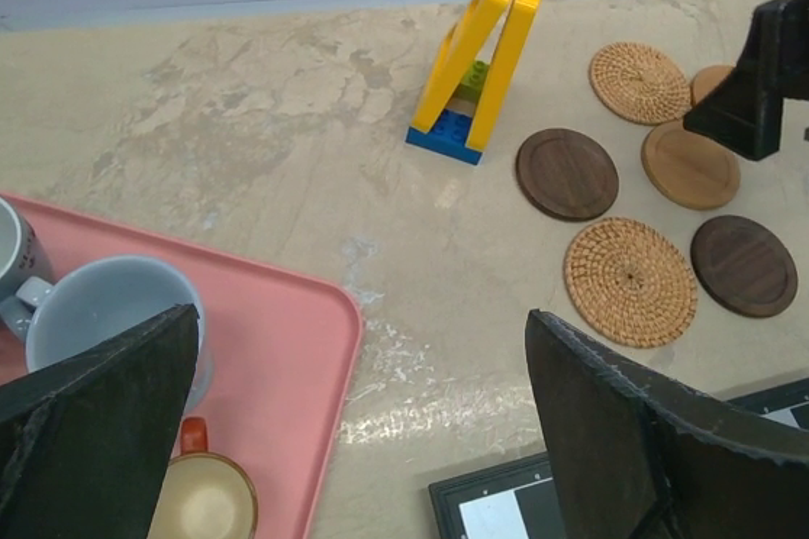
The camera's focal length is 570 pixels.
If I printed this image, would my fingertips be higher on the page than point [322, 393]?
yes

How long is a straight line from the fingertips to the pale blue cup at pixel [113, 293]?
0.226 m

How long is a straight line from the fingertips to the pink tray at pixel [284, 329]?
0.259 m

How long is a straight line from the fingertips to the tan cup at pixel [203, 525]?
0.214 m

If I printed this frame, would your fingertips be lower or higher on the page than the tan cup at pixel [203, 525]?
higher

